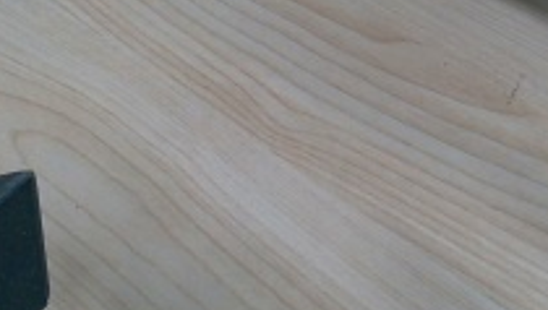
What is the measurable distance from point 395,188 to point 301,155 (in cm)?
3.8

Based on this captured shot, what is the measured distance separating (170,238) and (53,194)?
0.042 m

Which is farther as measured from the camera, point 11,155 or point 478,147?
point 478,147

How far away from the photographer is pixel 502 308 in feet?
0.631

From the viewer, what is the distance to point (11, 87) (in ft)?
0.703

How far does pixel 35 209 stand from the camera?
3.42 inches

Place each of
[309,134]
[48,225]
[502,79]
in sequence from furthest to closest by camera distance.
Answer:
[502,79]
[309,134]
[48,225]

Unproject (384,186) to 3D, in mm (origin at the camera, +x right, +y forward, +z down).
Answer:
(43, 220, 12)

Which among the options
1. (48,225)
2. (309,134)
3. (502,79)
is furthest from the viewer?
(502,79)

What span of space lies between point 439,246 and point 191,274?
3.53 inches

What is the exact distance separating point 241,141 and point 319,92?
50mm

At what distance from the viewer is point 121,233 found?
18.1 cm

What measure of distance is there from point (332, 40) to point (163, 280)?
0.155 meters

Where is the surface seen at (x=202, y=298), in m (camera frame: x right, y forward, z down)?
(-0.022, 0.172, 0.043)

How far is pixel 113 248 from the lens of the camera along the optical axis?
0.176m

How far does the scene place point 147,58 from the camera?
241 millimetres

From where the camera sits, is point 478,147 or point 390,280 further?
point 478,147

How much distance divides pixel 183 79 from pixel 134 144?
0.139 ft

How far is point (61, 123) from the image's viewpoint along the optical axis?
20.7 cm

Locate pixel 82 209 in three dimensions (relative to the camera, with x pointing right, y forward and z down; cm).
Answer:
(-6.3, 18.4, 1.8)

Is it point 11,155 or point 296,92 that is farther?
point 296,92

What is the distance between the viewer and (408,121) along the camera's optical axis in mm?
248

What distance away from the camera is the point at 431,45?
11.57 inches
